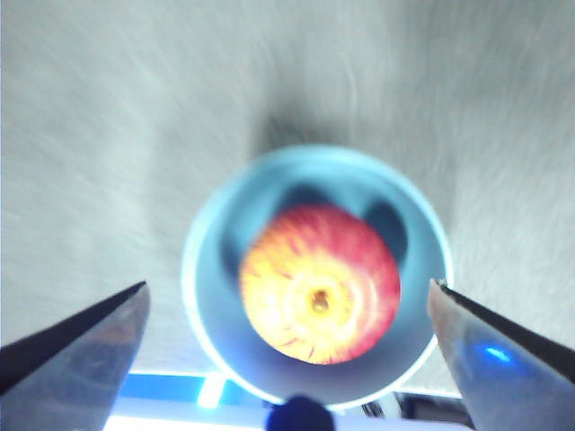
**What distance separates the blue bowl from the camera?**
20.1 cm

**would the apple be more than 20 cm across
Write 1 for yes and 0 for no.**
0

**How much distance separates the camera from the apple?**
18.0 cm

